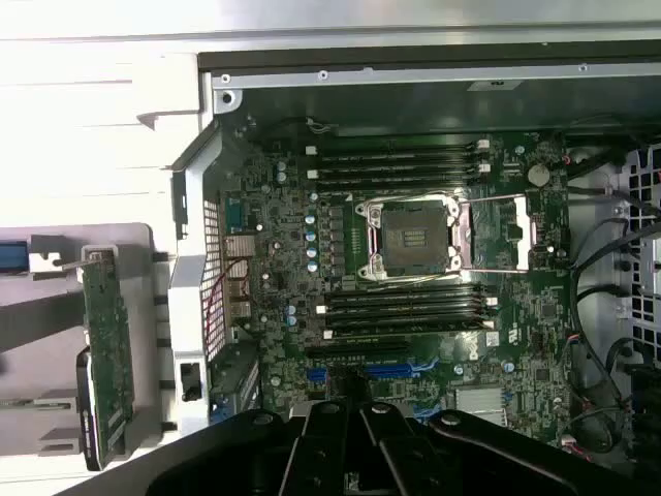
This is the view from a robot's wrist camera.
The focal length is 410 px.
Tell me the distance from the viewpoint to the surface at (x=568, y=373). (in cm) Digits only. 37.0
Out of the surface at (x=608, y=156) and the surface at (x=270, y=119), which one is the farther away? surface at (x=608, y=156)
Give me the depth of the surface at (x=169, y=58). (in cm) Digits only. 20.3
